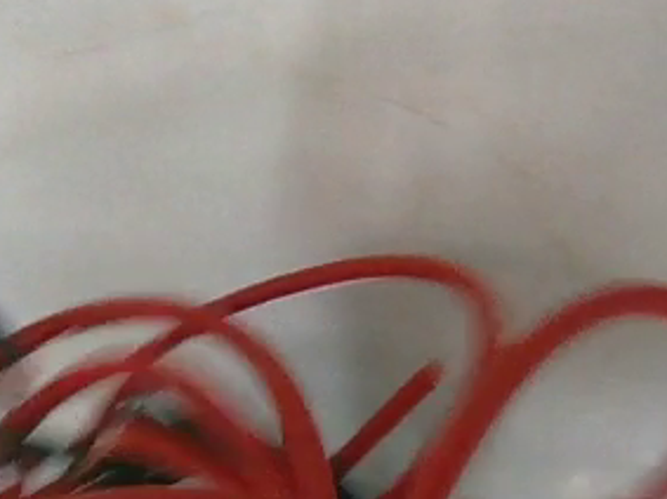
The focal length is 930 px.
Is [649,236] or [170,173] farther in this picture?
[170,173]

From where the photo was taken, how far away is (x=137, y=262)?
0.545ft

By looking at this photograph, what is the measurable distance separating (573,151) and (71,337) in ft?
0.354

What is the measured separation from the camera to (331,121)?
5.26 inches

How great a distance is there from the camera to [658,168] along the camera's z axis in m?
0.107

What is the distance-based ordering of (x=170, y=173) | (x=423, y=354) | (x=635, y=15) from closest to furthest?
(x=635, y=15) → (x=423, y=354) → (x=170, y=173)

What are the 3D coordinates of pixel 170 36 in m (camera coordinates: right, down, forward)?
(-0.026, -0.033, 0.148)

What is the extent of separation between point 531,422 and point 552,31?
0.169 ft

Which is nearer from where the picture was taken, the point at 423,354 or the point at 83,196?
the point at 423,354

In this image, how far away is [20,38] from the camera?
0.560 ft

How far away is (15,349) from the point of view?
0.179m

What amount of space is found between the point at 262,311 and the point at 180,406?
0.076 feet

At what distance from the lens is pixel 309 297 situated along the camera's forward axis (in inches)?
5.65

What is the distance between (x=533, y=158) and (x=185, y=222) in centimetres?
6.4

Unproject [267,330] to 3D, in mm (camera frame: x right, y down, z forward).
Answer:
(-11, 13, 151)

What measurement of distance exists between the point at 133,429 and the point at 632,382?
7.0 centimetres

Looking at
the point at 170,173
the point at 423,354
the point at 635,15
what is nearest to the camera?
the point at 635,15

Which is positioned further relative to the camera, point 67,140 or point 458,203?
point 67,140

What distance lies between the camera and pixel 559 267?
11.7 centimetres

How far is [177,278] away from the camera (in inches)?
6.35

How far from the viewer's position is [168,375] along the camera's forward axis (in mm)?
139

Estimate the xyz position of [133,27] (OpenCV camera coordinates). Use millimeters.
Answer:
(-32, -36, 153)
